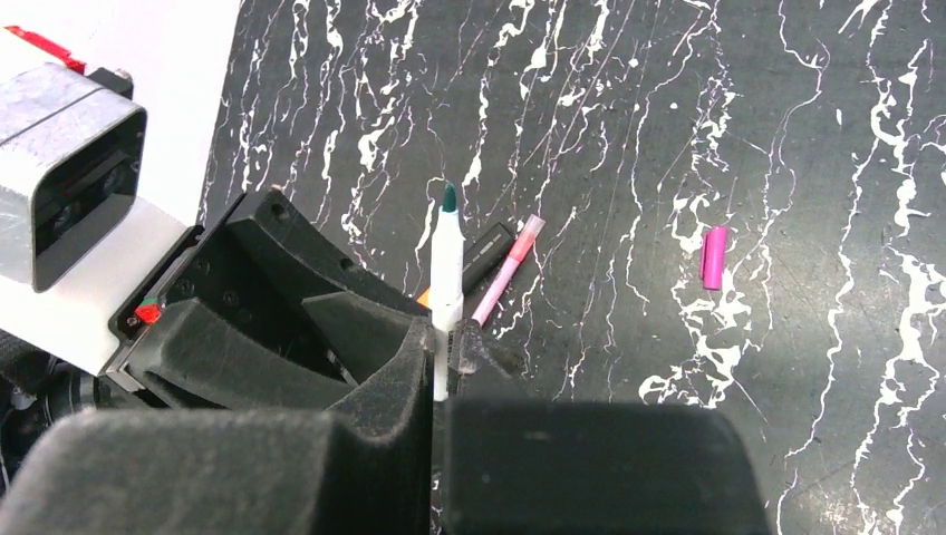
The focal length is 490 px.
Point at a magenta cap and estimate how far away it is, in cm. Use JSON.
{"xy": [714, 240], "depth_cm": 32.9}
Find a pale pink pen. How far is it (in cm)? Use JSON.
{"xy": [533, 225], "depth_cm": 39.0}
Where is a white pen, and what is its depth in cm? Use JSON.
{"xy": [447, 236], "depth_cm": 12.8}
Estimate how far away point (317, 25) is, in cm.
53.5
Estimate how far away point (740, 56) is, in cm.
33.9
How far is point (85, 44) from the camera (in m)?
0.51
